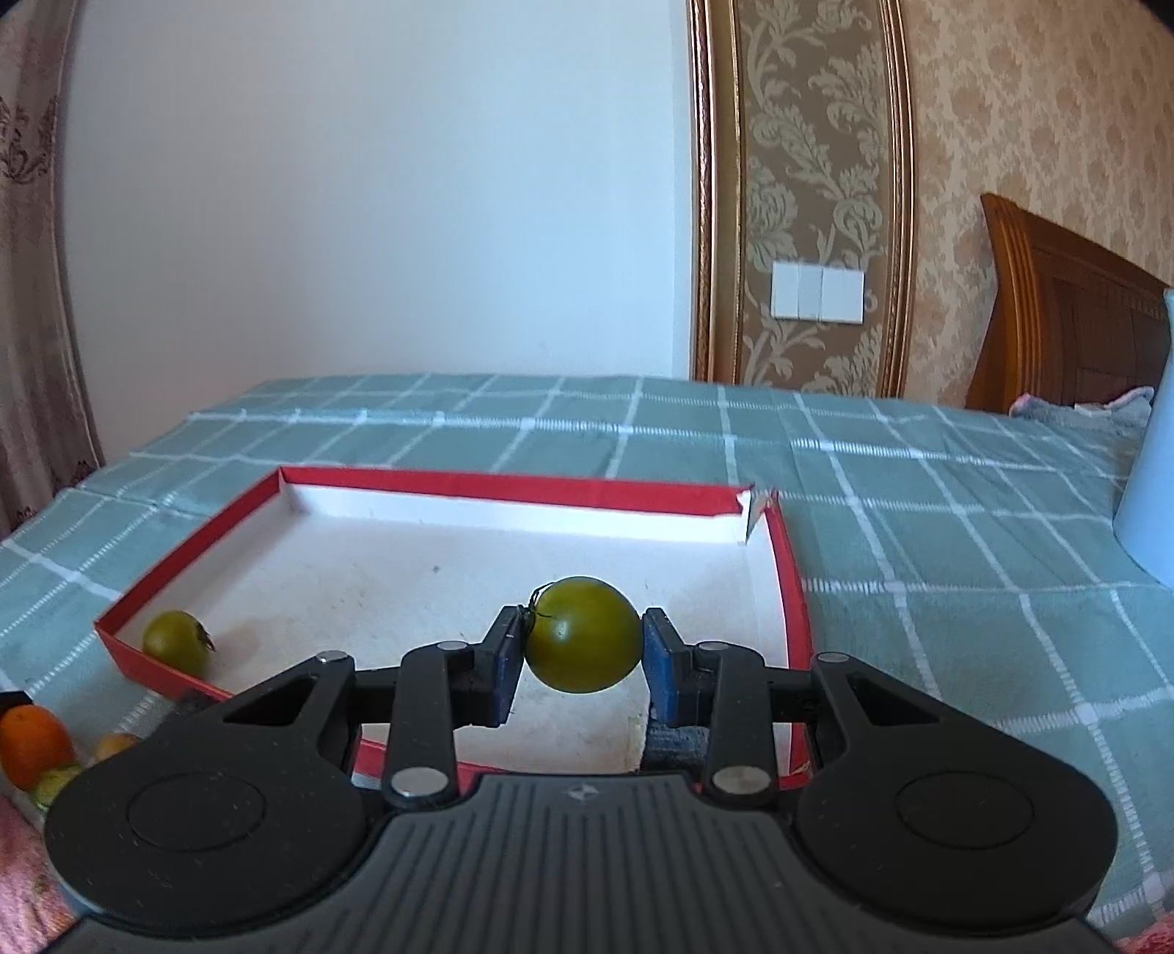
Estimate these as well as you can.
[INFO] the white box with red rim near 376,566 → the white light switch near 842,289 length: 82.6 centimetres
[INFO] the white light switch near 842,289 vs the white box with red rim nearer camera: the white box with red rim
